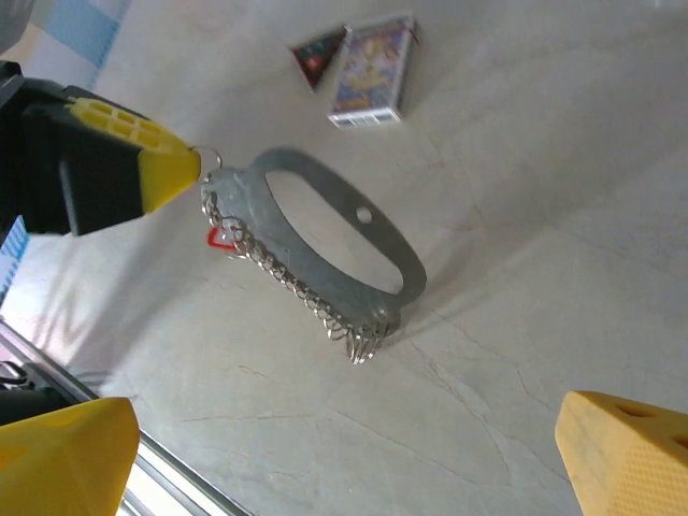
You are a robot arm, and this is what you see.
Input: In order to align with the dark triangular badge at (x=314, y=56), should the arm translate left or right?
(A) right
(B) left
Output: B
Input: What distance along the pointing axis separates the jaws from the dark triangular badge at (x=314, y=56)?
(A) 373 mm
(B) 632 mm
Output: A
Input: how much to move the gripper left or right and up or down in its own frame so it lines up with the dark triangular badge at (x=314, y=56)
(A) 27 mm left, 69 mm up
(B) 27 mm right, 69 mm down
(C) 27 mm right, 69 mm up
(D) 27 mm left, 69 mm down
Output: A
